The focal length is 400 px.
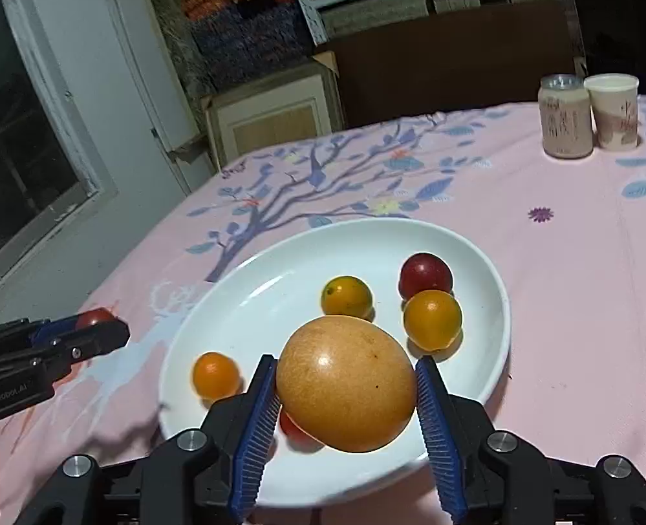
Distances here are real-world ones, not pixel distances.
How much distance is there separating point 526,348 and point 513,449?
18.7 cm

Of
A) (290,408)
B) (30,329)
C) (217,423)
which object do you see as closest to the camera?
(217,423)

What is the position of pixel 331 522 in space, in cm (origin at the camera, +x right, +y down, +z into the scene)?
(0.2, 14.3, 18.7)

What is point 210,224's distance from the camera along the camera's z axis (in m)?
0.578

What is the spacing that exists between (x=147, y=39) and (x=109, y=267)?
964 millimetres

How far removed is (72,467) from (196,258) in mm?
457

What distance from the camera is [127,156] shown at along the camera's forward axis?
4.632ft

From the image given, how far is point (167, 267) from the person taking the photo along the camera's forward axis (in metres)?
0.498

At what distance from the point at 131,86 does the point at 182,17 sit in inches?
17.65

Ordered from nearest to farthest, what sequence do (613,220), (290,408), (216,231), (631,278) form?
(290,408), (631,278), (613,220), (216,231)

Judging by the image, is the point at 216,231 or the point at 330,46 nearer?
the point at 216,231

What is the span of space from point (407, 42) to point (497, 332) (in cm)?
126.2

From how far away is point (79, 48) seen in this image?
115.8 centimetres

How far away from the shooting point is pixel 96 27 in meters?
1.188

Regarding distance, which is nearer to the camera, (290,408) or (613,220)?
(290,408)

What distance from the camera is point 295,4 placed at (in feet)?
4.370

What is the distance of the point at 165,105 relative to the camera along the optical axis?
1530 millimetres

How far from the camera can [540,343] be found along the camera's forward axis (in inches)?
9.04

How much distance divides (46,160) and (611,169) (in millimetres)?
1661

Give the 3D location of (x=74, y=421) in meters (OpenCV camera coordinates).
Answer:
(-0.253, 0.157, 0.321)

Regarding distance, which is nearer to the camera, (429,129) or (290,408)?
(290,408)

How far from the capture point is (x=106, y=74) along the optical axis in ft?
4.200

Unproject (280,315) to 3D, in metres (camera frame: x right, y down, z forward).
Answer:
(-0.037, 0.045, 0.340)
